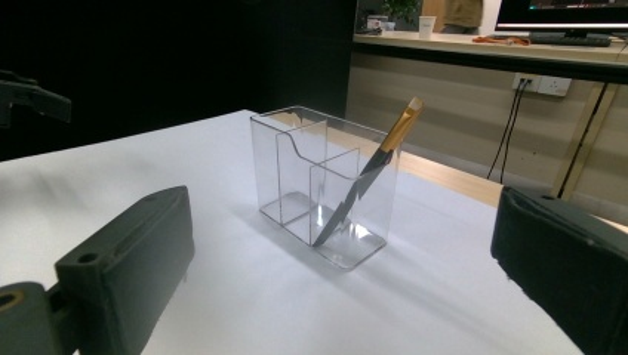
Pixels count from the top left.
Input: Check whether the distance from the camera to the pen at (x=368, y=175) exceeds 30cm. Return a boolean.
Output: false
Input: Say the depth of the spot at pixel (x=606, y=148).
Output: 111.0cm
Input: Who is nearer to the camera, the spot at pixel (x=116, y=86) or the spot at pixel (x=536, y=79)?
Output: the spot at pixel (x=116, y=86)
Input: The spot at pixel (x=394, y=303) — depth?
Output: 23.0cm
